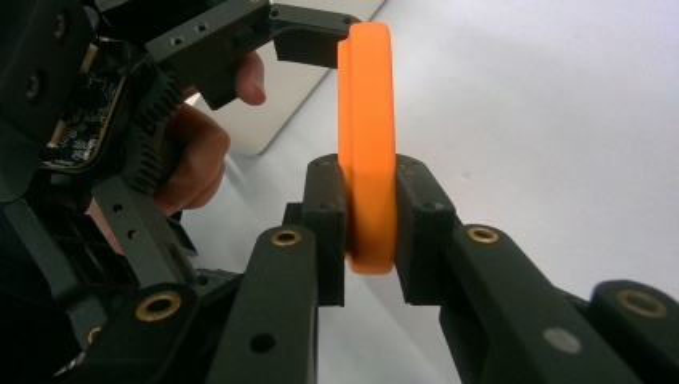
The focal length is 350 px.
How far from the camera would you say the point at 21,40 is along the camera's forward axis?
9.5 centimetres

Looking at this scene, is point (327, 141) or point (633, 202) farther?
point (327, 141)

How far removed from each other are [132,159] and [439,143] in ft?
0.673

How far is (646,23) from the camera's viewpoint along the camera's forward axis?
0.709 feet

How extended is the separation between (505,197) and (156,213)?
200 millimetres

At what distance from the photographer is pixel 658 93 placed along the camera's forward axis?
201 millimetres

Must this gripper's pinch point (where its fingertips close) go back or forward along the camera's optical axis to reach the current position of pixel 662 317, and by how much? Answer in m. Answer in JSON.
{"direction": "back", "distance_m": 0.058}

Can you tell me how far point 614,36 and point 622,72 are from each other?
0.094 feet

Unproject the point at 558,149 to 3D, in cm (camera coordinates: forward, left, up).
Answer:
(21.8, -13.8, 2.7)

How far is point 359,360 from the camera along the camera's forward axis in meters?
0.237

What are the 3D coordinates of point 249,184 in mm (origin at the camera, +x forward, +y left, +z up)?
(350, 90, 7)

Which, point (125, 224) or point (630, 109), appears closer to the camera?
point (125, 224)

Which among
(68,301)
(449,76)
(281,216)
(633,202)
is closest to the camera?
(68,301)

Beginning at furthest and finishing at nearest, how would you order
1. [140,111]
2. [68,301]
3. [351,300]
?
[351,300], [140,111], [68,301]

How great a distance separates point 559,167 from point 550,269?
0.209ft

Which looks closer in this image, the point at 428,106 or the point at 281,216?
the point at 428,106

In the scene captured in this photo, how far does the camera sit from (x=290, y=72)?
312mm

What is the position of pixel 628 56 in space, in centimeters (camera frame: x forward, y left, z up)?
(21.5, -18.0, 8.4)

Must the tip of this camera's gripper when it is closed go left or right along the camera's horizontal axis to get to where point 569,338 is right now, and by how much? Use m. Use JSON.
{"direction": "right", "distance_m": 0.023}

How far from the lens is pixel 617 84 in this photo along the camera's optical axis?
8.38 inches

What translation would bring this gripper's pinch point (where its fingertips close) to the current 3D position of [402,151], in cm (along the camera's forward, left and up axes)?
(16.3, -4.1, 3.9)

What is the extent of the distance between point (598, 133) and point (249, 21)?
20.9cm

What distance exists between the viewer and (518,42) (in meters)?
0.255

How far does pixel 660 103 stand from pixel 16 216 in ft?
0.998

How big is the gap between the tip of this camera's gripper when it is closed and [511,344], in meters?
0.067

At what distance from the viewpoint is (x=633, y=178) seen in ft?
0.635

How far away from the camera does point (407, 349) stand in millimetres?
224
